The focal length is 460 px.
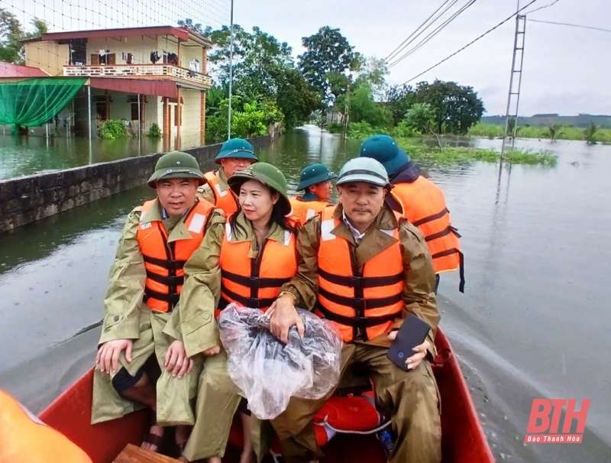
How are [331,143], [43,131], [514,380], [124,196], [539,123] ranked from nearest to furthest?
[514,380], [124,196], [43,131], [331,143], [539,123]

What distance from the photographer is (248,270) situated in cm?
219

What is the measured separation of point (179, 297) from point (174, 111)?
71.1 feet

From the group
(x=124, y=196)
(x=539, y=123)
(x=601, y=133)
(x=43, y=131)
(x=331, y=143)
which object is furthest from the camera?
(x=539, y=123)

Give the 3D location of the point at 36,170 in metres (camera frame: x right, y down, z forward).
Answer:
(-5.62, -1.27, 9.62)

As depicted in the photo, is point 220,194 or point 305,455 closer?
point 305,455

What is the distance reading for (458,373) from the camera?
2.27 metres

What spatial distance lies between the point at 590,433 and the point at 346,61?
55574mm

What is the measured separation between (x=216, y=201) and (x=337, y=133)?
43.4 meters

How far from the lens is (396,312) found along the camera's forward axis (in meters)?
2.14

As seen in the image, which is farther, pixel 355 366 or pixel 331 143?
pixel 331 143

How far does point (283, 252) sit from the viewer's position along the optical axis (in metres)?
2.22

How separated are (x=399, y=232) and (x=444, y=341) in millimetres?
837

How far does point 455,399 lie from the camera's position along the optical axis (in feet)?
7.10

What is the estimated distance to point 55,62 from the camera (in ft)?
73.1

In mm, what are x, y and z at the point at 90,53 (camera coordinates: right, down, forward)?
(-10190, -8417, 21859)

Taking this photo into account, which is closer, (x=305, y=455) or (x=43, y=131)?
(x=305, y=455)

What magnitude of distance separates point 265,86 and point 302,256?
31258 mm

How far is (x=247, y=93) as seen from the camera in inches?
1097

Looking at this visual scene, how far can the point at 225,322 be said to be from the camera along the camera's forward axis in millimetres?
2035

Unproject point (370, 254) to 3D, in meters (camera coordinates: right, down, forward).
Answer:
(0.29, 0.10, 2.07)

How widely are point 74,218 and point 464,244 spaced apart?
6.63 meters

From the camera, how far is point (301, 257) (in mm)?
2266
